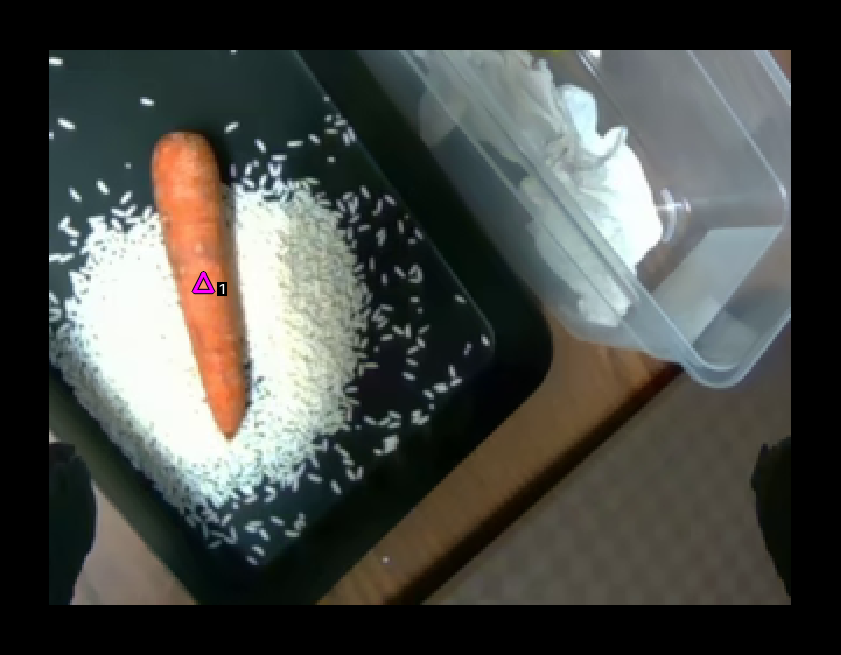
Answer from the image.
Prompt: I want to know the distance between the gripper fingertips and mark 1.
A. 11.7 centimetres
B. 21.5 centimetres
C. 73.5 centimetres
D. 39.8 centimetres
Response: B.

